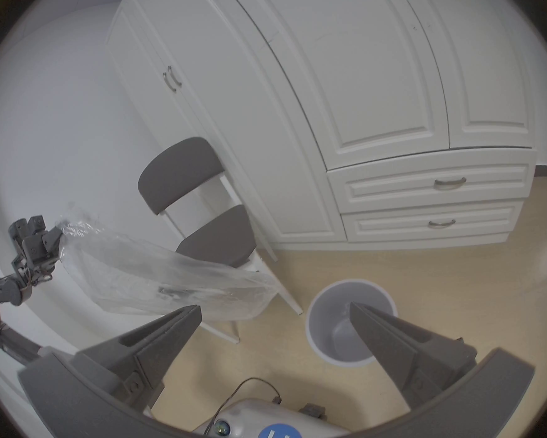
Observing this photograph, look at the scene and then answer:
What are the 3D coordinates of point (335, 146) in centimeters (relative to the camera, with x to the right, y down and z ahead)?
(19.4, -22.5, 46.4)

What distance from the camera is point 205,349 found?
2.136 feet

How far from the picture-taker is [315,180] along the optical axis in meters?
0.576

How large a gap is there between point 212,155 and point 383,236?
2.576ft

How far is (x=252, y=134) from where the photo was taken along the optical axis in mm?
547

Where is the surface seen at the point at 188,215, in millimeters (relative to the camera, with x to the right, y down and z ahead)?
(-634, -33, 1126)

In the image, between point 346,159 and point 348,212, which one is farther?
point 348,212

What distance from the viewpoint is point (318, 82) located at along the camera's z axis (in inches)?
14.00

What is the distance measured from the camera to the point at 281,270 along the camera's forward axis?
877 millimetres

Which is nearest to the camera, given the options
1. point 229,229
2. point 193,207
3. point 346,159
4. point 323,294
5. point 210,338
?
point 323,294

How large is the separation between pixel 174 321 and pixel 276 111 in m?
0.558

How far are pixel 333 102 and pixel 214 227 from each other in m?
0.592

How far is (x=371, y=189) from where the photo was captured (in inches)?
19.21

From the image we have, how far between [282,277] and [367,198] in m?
0.573

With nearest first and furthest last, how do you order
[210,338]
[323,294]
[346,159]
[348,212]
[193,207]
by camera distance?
1. [323,294]
2. [346,159]
3. [348,212]
4. [210,338]
5. [193,207]

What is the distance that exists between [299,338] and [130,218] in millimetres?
1109

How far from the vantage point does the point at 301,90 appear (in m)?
0.388

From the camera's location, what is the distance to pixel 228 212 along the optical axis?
0.683 meters

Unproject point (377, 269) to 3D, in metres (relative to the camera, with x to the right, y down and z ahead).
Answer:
(0.452, 0.217, 0.609)

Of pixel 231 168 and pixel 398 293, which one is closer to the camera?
pixel 398 293

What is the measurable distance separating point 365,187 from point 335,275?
0.418 meters

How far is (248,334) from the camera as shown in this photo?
643 mm

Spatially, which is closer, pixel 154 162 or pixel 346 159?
pixel 346 159
